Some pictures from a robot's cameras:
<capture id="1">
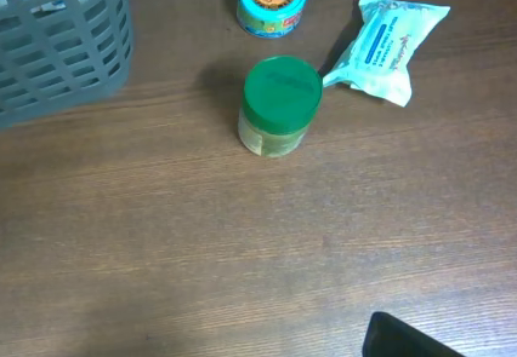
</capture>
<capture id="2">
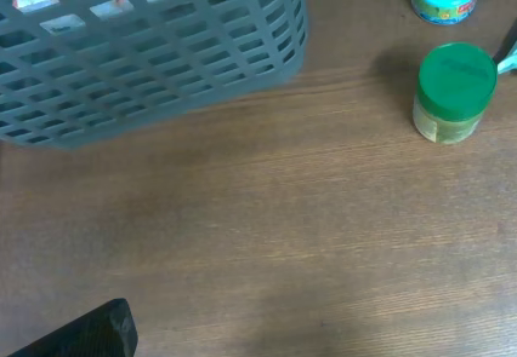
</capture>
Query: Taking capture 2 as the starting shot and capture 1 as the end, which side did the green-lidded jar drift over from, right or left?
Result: right
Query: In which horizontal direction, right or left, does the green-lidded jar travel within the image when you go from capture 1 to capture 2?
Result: right
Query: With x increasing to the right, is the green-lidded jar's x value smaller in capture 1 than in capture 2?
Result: yes
